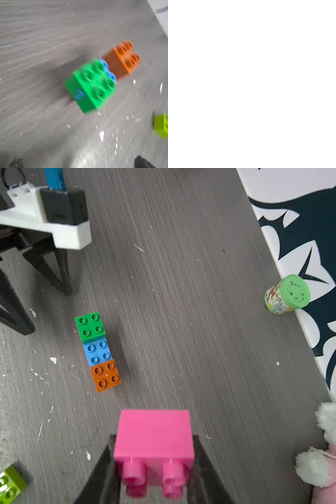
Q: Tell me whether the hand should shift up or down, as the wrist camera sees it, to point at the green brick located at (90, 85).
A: Up.
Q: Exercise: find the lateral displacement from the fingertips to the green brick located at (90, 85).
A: Right 0.4 inches.
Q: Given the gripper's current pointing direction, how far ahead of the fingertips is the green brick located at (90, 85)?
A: 0.8 inches.
